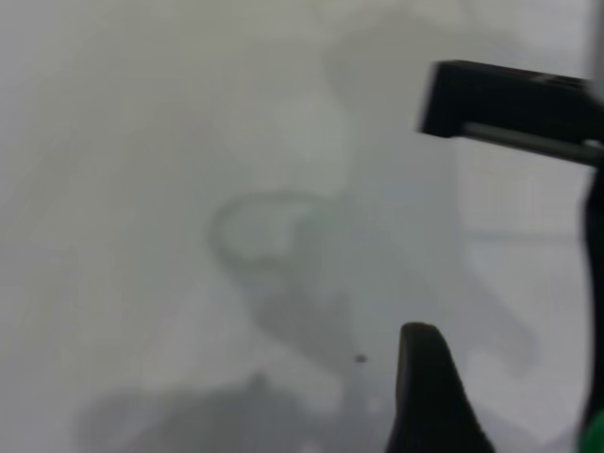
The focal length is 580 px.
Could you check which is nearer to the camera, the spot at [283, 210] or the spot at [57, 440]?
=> spot at [57, 440]
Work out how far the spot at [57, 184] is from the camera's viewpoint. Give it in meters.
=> 0.282
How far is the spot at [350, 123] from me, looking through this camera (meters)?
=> 0.330
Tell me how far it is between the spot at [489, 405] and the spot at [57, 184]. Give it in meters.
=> 0.234
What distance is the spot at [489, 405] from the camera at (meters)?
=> 0.281
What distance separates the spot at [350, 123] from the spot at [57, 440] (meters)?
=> 0.215
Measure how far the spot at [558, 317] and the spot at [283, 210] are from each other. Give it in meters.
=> 0.156
